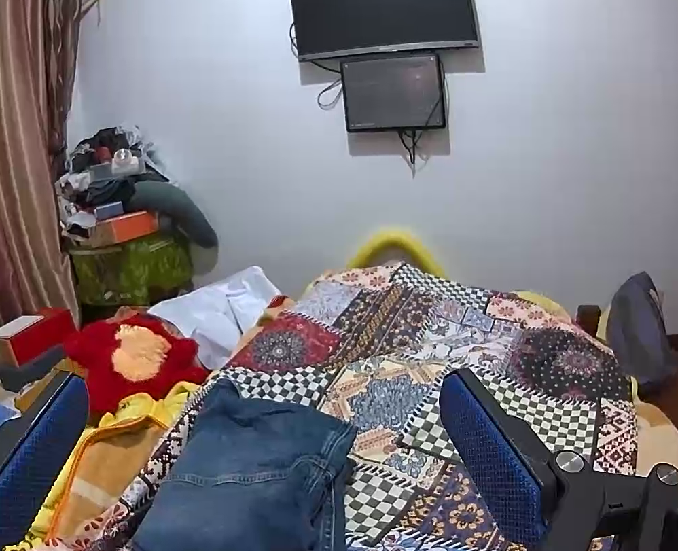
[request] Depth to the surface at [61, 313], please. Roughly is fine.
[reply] 44in
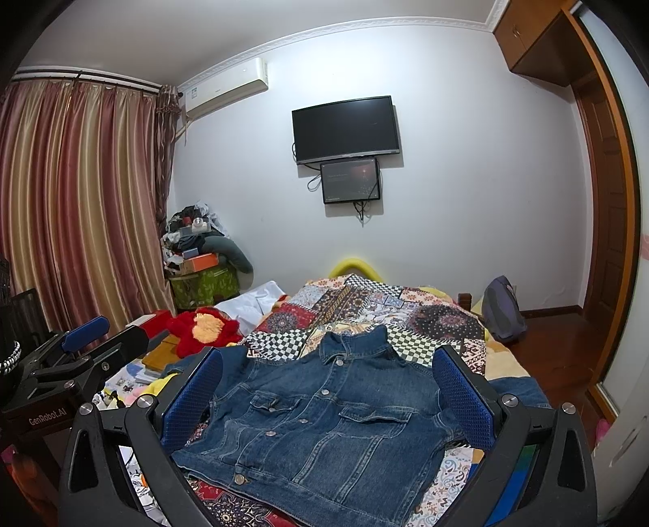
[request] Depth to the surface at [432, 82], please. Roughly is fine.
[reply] 51in
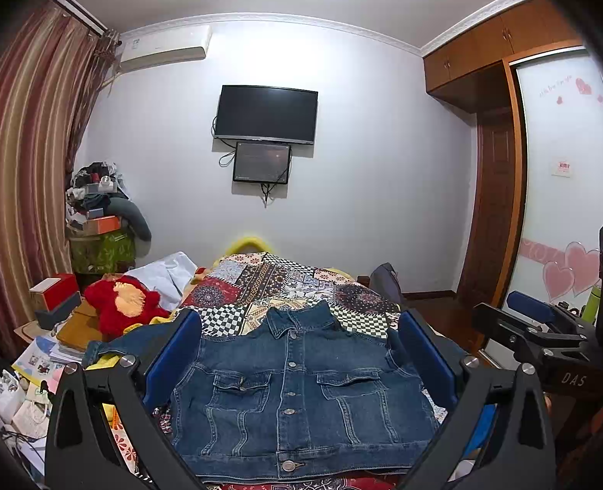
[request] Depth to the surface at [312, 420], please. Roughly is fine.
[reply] 10in
